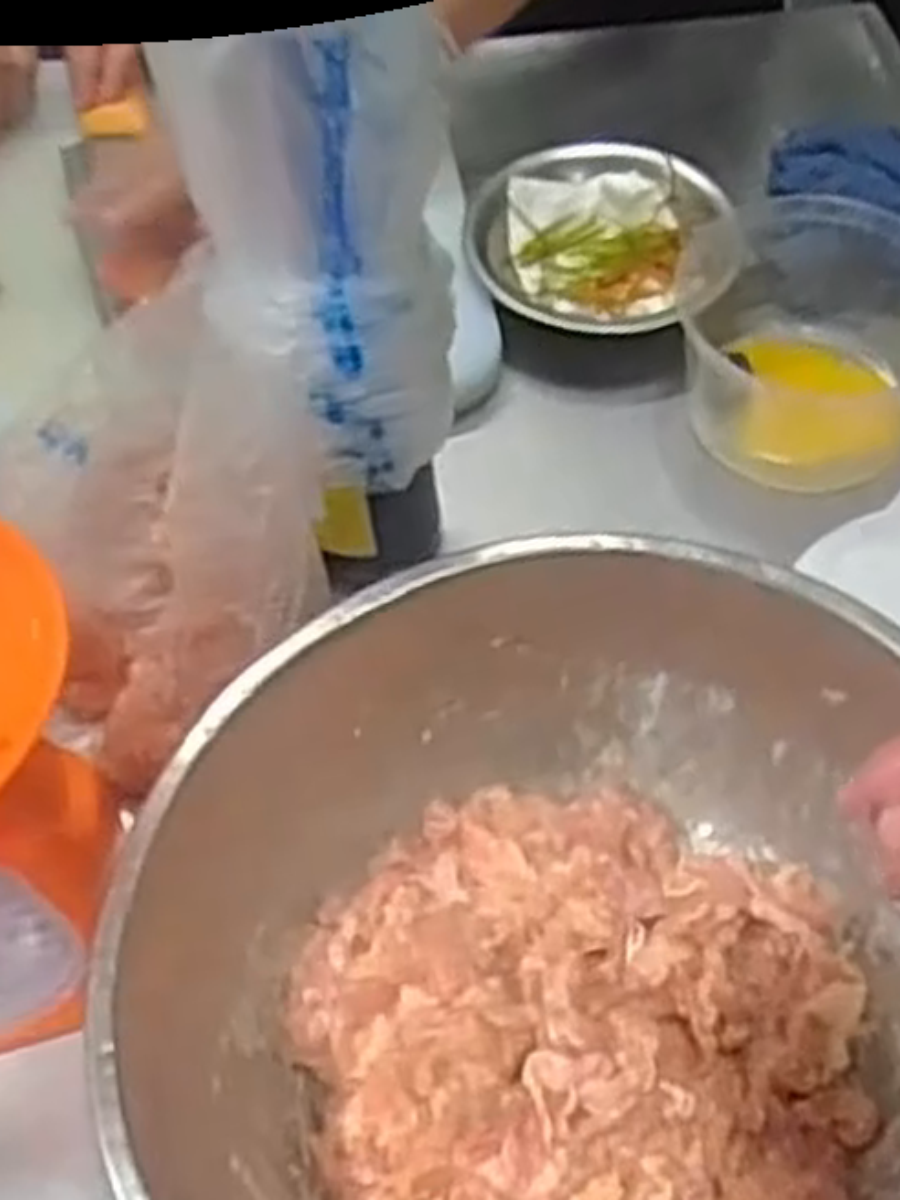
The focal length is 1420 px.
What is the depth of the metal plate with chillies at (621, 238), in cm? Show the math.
Edge pixels: (465, 238), (741, 238)
Actual size ≈ 15.7 cm
Size in pixels = 741 - 465 = 276 px
Distance = focal length × actual size / size in pixels = 1420 × 15.7 / 276 = 80.8 cm
